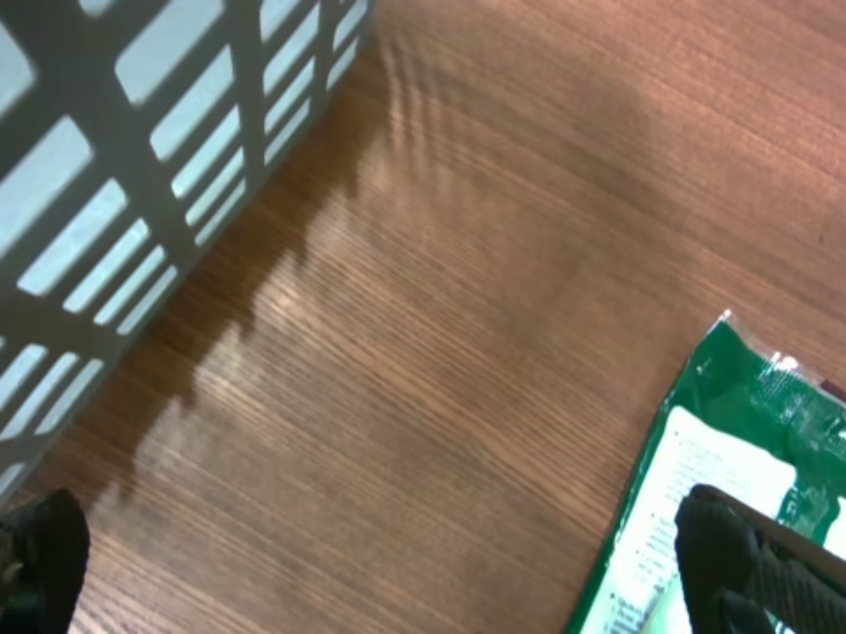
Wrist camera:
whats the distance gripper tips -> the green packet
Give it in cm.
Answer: roughly 20 centimetres
